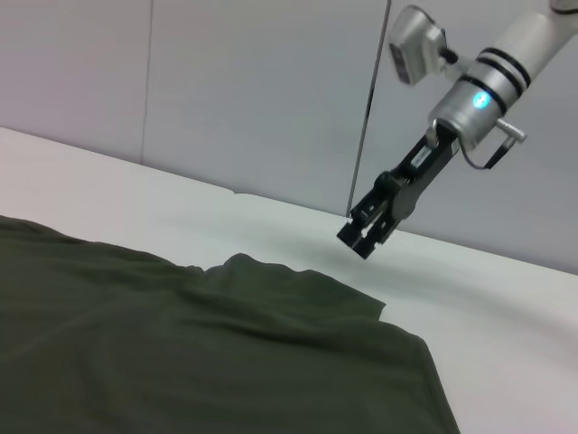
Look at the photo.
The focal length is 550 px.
How far does the camera sit from the spot at pixel [53, 163]? Measure in cm. Number only.
89.6
Determine whether the spot at pixel [499, 183] is positioned farther from the camera than the spot at pixel [305, 363]. Answer yes or no.
Yes
Is distance camera to the spot at pixel [568, 85] smaller than 100 cm? Answer yes or no.
Yes
Where along the depth axis is the spot at pixel [531, 304], counting from the camera? Measure in cm. Number only.
63.7
Please compute the straight-line distance between the spot at pixel [568, 85] and the spot at pixel [305, 363]. Measure in cm. Number only.
52.4
What depth does the camera see the spot at pixel [134, 195] at? Measure in cm. Number only.
80.1
What's the depth of the spot at pixel [526, 262] in this frame? Measure in cm. Number only.
78.0
Straight-line distance, the spot at pixel [531, 304] to the spot at pixel [526, 262]? Measure in cm. Number only.
15.9
